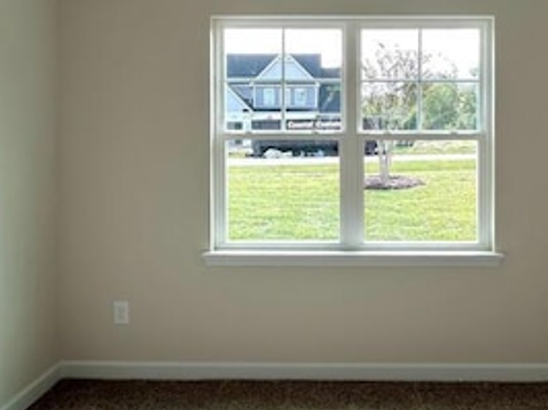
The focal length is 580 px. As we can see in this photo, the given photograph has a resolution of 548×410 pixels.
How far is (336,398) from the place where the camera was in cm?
306

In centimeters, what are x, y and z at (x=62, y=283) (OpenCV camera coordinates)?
(-113, 41, 343)

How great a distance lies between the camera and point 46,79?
10.4 feet

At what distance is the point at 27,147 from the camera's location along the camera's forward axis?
3063mm

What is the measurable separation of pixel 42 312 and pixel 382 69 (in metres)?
2.24

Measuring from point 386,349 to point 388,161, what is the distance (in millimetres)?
1029

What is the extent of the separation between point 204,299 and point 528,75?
84.6 inches

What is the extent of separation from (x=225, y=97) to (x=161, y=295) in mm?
1145

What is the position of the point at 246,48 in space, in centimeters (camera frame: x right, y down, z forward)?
(-14, -89, 325)

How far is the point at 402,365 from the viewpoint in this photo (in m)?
3.22

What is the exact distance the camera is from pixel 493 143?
304cm

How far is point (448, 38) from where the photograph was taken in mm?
3095

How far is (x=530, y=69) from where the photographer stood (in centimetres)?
294

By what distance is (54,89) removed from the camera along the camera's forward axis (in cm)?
325

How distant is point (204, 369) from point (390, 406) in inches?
40.9

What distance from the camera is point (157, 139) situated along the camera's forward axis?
3.26m

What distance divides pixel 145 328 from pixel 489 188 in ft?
6.73

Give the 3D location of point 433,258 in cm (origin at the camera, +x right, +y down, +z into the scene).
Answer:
(88, 28, 311)
